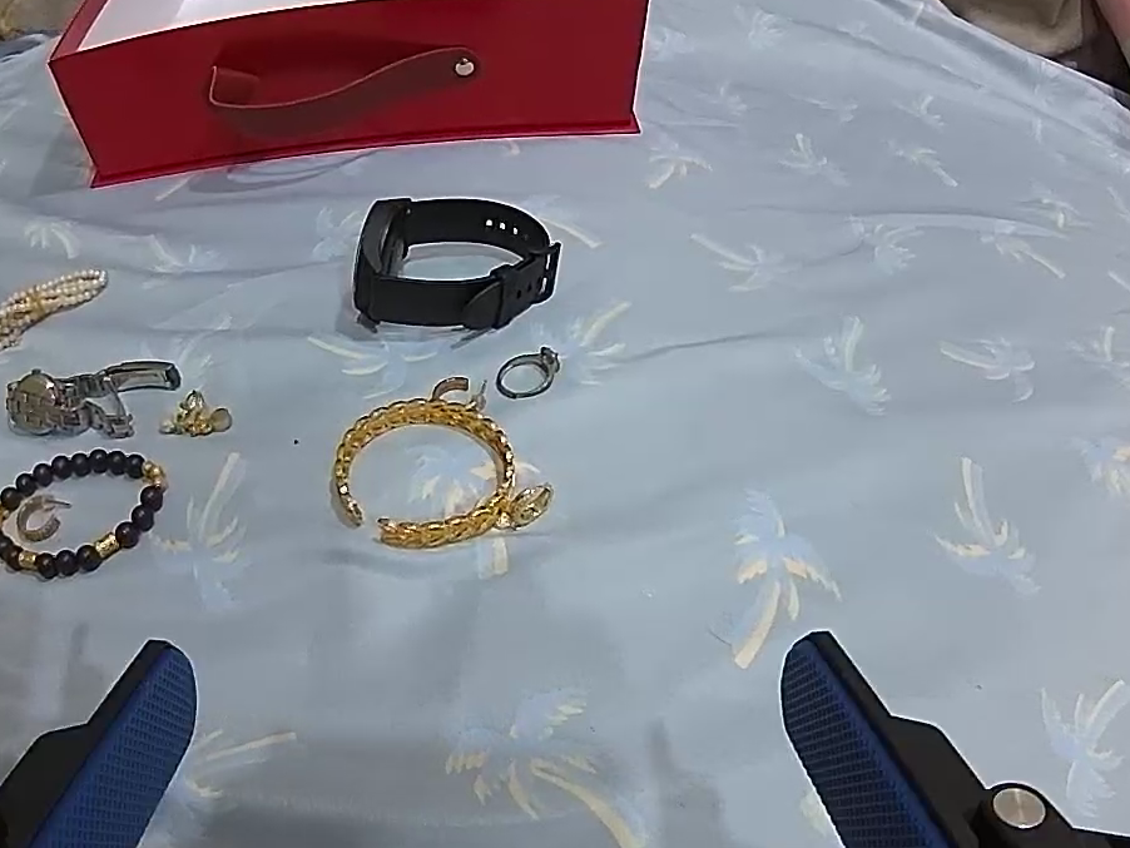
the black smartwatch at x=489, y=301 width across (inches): 3.1
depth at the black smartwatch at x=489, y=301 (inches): 11.5
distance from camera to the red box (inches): 13.3
